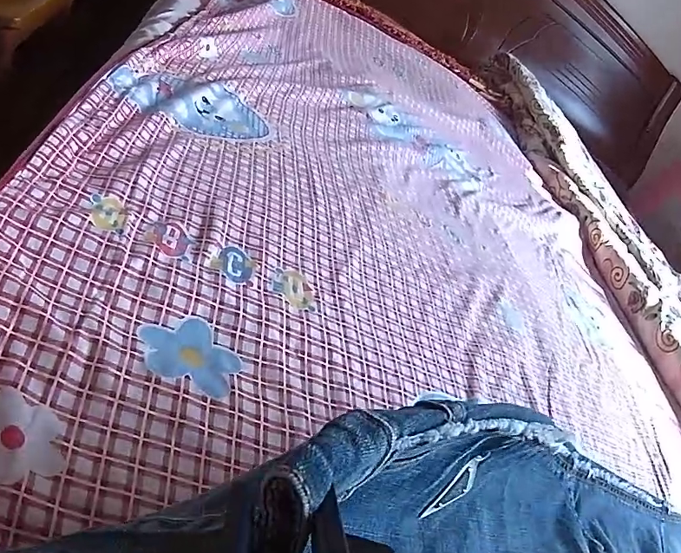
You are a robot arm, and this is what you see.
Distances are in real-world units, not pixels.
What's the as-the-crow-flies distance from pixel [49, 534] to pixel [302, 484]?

~0.118 m

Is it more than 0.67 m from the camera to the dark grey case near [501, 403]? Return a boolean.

I don't see a dark grey case.

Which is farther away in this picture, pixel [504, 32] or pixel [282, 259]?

Pixel [504, 32] is more distant.

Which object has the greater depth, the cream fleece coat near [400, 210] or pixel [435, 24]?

I can't answer that: there isn't a cream fleece coat in the photo.

